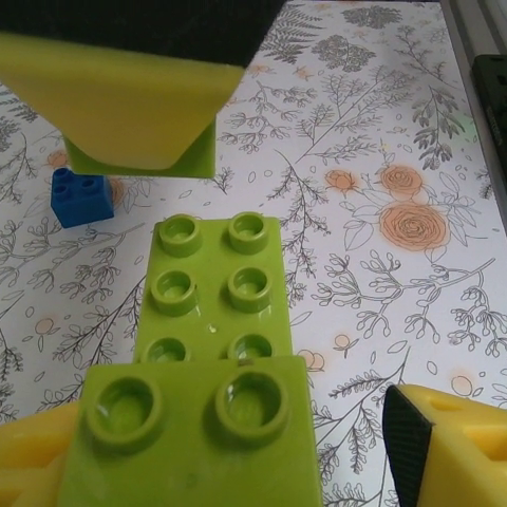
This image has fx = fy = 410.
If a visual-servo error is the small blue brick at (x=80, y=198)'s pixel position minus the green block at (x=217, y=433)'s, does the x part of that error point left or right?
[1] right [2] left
2
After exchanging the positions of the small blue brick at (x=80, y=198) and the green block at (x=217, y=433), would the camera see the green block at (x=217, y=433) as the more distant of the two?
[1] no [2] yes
2
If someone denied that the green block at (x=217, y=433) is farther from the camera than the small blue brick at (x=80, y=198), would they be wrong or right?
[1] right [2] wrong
1
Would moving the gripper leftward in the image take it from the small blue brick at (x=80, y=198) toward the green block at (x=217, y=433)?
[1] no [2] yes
1
